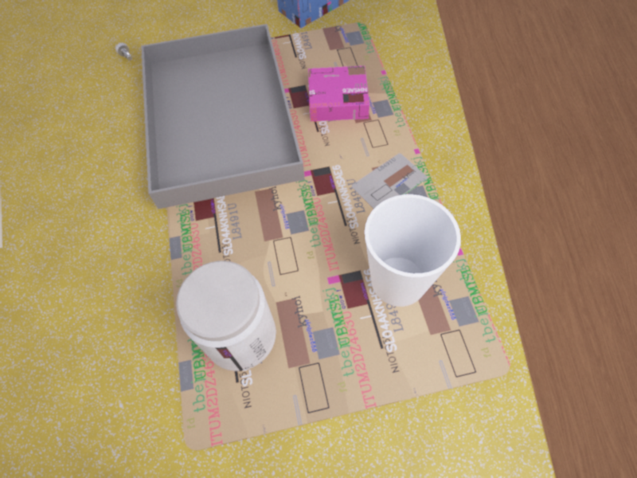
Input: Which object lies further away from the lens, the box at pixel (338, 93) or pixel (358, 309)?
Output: the box at pixel (338, 93)
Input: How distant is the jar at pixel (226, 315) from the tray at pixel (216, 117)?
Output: about 14.2 inches
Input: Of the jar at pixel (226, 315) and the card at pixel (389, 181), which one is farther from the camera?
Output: the card
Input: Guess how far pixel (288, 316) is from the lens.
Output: about 20.1 inches
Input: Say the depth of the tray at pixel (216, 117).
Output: about 25.8 inches
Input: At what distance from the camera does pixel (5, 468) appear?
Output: about 17.7 inches
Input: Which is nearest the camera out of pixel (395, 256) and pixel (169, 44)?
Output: pixel (395, 256)
